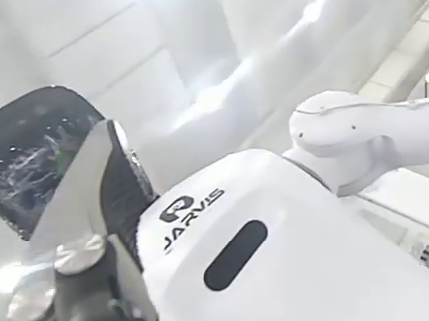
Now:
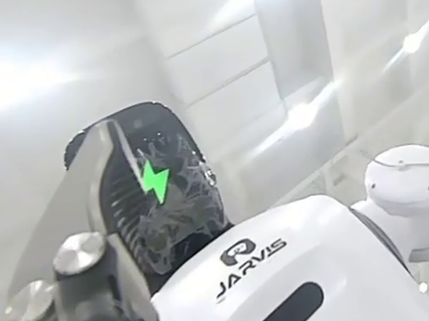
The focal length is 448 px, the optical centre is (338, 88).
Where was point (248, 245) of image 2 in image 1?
[186, 201]
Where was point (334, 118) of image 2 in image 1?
[246, 100]
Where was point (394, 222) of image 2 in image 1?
[322, 163]
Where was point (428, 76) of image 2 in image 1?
[331, 42]
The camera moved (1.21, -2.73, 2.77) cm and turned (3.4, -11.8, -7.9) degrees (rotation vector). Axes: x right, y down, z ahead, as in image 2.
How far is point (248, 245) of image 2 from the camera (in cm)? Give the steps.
Match in image 1: (186, 201)
Lens distortion: small
Without the rotation = (186, 201) rotated by (-3.4, 11.8, 7.9) degrees = (267, 208)
Shift in y = 208 - 245 = -37 px
Pixels from centre = 208 - 88 = 120 px
Depth = (focal length * move down - pixels from centre * move ahead) / shift = (448 * (-2.73) - 120 * 2.77) / (-37) = (-1223.04 - 332.4) / (-37) = -1555.44 / (-37) = 42.0 cm
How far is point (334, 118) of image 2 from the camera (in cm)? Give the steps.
Match in image 1: (246, 100)
Lens distortion: small
Without the rotation = (246, 100) rotated by (-3.4, 11.8, 7.9) degrees = (337, 120)
Shift in x = 337 - 334 = 3 px, too small to triangulate
Depth ~ 613.3 cm
